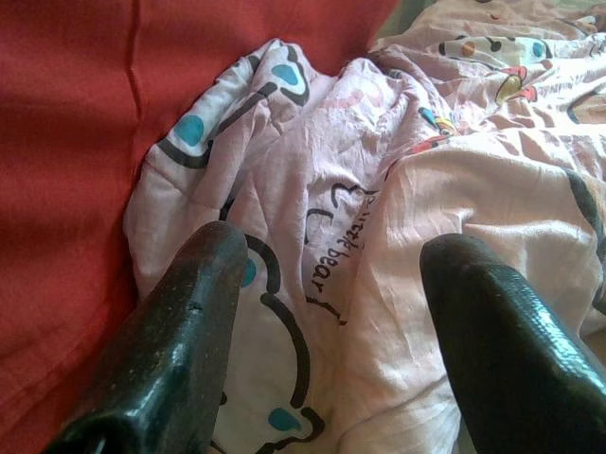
**How much more remote from the camera is pixel (376, 30) than pixel (23, 53)?**
It's 20.1 inches deeper.

**How much more remote from the camera is pixel (347, 196) than pixel (149, 104)?**
It's 3.7 inches deeper.

**How much more remote from the camera is pixel (212, 110) than pixel (53, 122)?**
It's 5.4 inches deeper.

